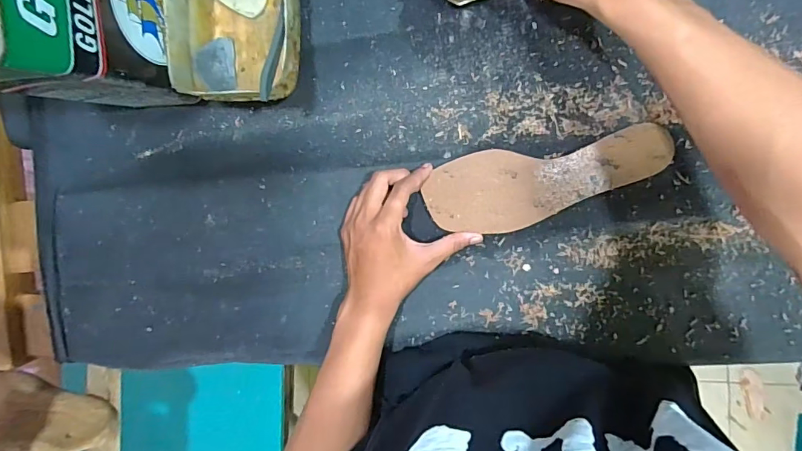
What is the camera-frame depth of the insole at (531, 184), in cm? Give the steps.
Opposite edges: (425, 205), (672, 162)
Physical span across the line of sight ≈ 25.1 cm
Apparent span = √((672 − 425)² + (205 − 162)²) = 251 px
Focal length ≈ 450 px
Distance = focal length × physical span / apparent span = 450 × 25.1 / 251 = 45.0 cm
